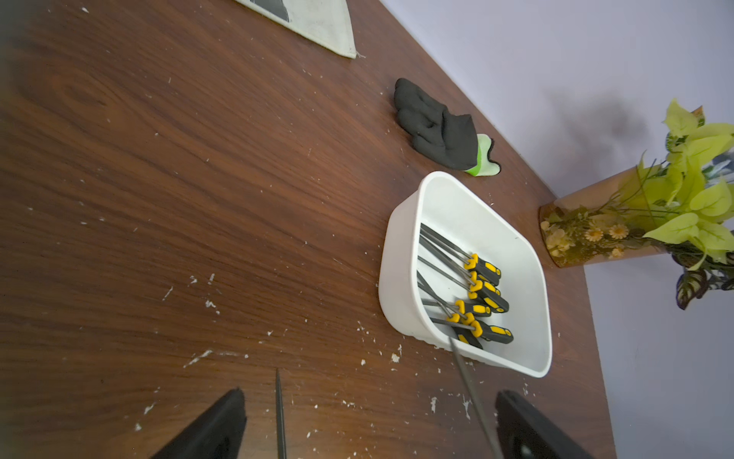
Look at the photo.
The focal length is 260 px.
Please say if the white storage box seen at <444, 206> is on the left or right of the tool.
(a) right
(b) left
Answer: (a)
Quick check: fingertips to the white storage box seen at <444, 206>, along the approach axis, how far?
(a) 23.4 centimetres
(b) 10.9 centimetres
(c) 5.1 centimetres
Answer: (a)
